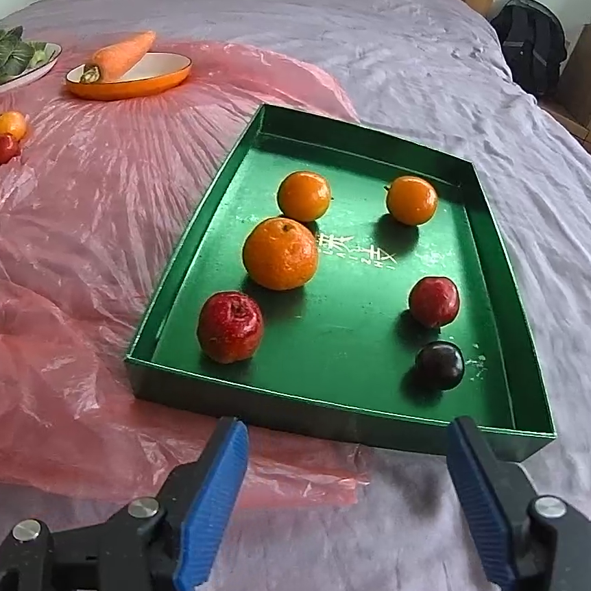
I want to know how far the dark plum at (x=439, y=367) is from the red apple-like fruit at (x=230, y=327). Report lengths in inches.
approximately 4.5 inches
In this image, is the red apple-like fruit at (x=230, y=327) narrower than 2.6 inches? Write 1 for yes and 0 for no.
1
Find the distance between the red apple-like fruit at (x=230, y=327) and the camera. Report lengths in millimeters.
approximately 200 millimeters
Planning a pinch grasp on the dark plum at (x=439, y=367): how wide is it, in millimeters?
approximately 28 millimeters
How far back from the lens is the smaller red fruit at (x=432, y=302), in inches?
approximately 10.0 inches
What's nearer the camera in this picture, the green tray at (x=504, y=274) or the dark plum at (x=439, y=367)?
the dark plum
